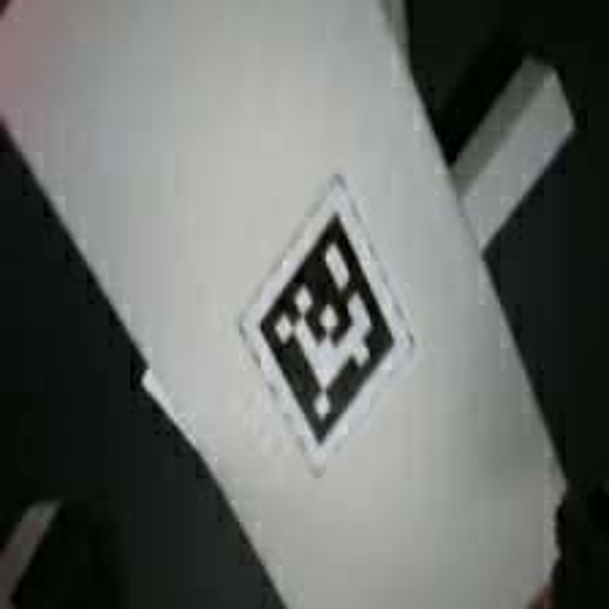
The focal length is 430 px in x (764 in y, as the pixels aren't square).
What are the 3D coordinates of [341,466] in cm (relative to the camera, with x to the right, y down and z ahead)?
(0.7, 2.0, 9.1)

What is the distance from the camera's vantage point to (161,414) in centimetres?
27.8

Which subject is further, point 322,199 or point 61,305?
point 61,305

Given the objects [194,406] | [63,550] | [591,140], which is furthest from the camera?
[591,140]

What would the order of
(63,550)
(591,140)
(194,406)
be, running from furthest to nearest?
(591,140), (194,406), (63,550)

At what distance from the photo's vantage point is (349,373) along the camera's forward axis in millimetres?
87

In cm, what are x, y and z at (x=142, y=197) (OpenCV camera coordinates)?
(-3.1, -1.1, 7.9)

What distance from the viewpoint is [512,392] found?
0.296 ft

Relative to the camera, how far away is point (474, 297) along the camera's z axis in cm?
8.6

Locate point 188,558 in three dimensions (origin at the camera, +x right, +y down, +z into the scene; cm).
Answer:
(-8.4, 10.3, 30.3)

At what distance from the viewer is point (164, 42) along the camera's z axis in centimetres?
7.5

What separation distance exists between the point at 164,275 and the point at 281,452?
0.031 meters

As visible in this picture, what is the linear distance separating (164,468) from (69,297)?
0.278ft

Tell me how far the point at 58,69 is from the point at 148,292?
2.6cm

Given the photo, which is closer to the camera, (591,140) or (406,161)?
(406,161)

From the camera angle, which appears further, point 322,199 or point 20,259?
point 20,259

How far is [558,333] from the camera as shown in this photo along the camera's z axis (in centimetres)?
27.1

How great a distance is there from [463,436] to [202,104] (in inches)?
2.55

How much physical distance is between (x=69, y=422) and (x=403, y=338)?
261 millimetres

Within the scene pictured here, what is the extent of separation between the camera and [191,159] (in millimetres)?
78

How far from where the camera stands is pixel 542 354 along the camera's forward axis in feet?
0.898

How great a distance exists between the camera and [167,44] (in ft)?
0.245
